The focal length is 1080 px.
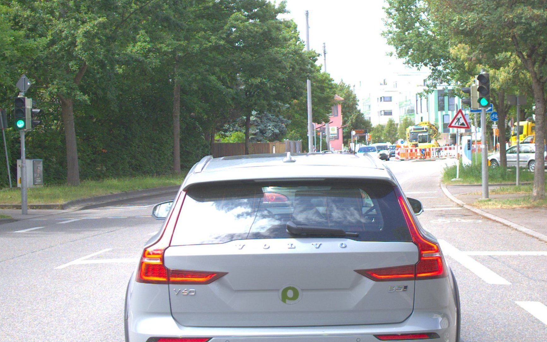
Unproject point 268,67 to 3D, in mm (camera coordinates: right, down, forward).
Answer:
(-227, -4588, 48249)

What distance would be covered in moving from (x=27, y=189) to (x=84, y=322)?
2717 cm

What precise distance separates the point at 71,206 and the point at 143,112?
21.5 meters

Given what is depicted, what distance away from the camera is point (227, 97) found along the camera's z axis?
2343 inches

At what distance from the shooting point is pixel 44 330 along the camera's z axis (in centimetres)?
965

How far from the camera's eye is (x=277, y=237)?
7.31 meters

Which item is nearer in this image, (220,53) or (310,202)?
(310,202)

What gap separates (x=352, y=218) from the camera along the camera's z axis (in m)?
5.84

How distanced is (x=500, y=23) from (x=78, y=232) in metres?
10.3

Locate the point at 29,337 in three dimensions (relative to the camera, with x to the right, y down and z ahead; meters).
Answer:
(-2.08, 1.41, 9.22)

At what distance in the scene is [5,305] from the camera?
11407 millimetres

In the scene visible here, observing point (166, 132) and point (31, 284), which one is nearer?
point (31, 284)

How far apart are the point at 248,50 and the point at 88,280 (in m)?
37.8

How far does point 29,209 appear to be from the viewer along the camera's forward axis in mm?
32333

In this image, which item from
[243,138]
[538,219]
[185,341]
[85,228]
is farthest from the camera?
[243,138]

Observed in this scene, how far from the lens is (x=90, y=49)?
32528 mm

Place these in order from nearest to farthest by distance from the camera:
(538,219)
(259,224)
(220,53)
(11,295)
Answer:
(259,224)
(11,295)
(538,219)
(220,53)

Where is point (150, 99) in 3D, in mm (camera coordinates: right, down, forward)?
(-6086, -3524, 53528)

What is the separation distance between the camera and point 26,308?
11.1 meters

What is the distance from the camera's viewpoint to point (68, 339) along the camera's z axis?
9009mm

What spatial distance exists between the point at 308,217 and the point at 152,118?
4831 centimetres

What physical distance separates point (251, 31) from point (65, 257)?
30546 millimetres

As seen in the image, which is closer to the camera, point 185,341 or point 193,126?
point 185,341
